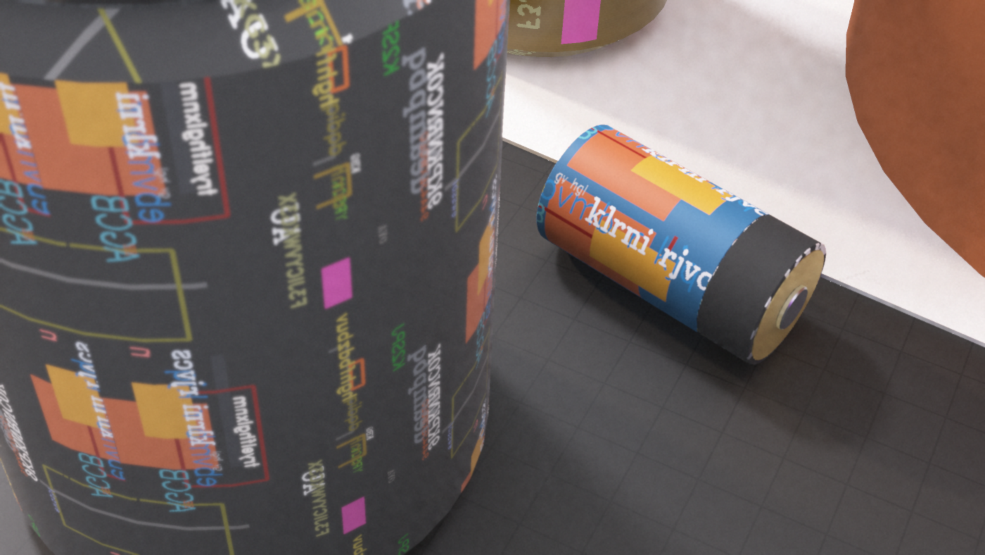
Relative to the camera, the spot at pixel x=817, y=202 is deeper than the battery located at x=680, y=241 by 4.1cm.
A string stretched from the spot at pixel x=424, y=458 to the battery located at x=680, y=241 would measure 7.0cm.
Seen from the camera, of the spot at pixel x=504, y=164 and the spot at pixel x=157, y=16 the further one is the spot at pixel x=504, y=164.
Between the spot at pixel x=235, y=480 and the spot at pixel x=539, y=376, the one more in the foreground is the spot at pixel x=235, y=480.
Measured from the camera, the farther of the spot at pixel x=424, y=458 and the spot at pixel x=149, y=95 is the spot at pixel x=424, y=458.
